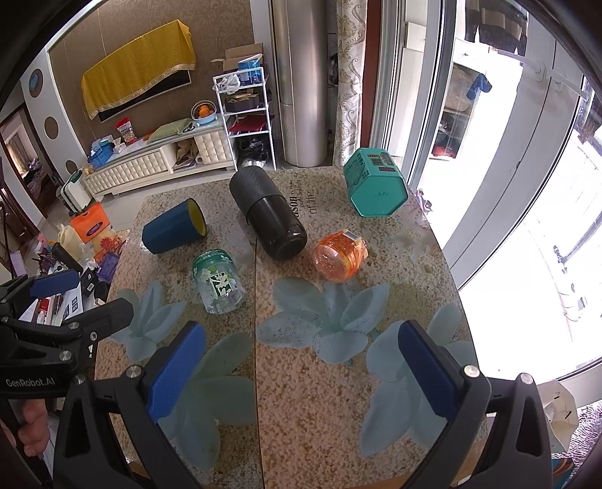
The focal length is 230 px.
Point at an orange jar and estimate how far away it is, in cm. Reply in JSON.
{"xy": [339, 255], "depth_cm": 29.6}
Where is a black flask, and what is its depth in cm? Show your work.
Pixel: (269, 214)
Edge pixels: (247, 223), (286, 200)
Size in pixels = √((286 - 247)² + (223 - 200)²) = 45 px
Real size ≈ 7.1 cm
Depth = focal length · real size / size in pixels = 230 · 7.1 / 45 = 36.3 cm
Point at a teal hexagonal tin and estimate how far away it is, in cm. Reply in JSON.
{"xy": [374, 182], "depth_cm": 34.6}
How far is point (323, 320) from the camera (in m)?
0.312
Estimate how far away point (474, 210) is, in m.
0.581
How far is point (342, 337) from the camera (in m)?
0.297
